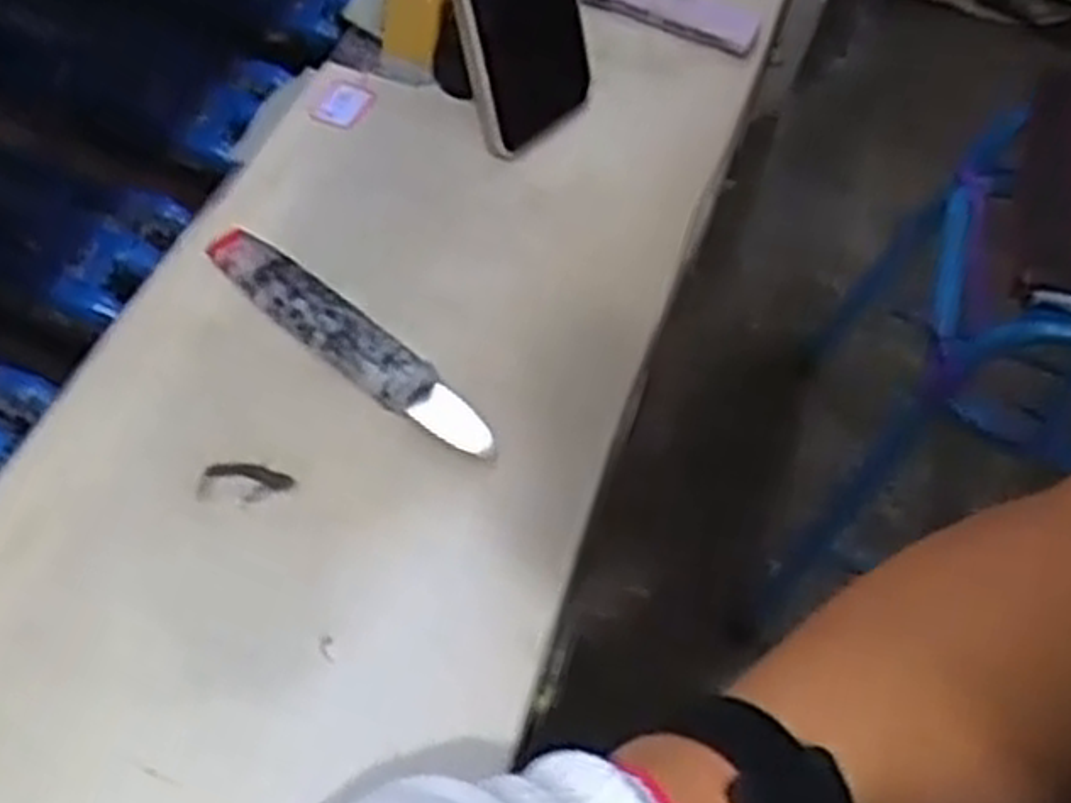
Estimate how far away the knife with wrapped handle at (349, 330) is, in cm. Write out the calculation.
Edge pixels: (215, 238), (494, 453)
Physical size ≈ 15.6 cm
Size in the image = √((494 - 215)² + (453 - 238)²) = 352 px
Focal length ≈ 1240 px
Distance from the camera = focal length × physical size / size in the image = 1240 × 15.6 / 352 = 55.0 cm
